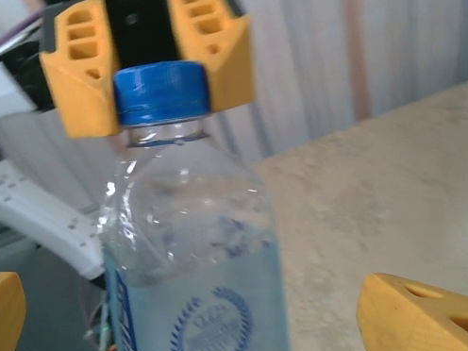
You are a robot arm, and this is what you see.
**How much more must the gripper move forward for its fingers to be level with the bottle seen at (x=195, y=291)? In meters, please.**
Something like 0.011 m.

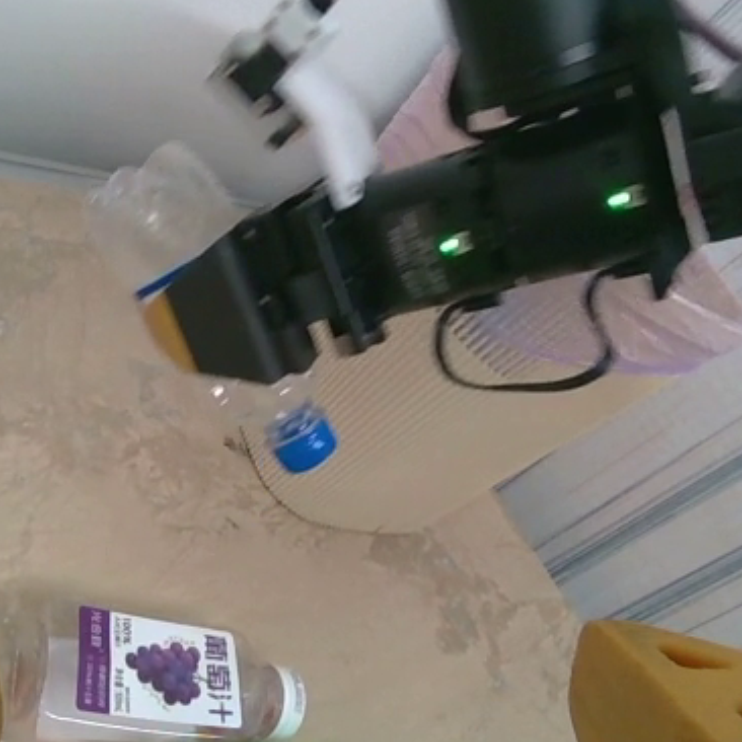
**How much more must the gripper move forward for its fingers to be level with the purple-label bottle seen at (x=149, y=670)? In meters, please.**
Something like 0.219 m.

